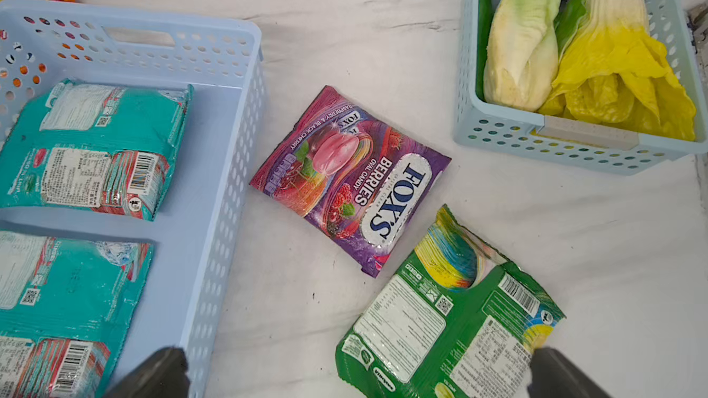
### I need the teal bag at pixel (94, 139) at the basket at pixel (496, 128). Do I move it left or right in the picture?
right

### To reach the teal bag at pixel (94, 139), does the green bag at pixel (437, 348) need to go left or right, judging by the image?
left

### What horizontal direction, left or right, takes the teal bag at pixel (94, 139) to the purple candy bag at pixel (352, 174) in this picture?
right

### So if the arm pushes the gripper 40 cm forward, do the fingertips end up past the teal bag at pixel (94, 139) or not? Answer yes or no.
yes

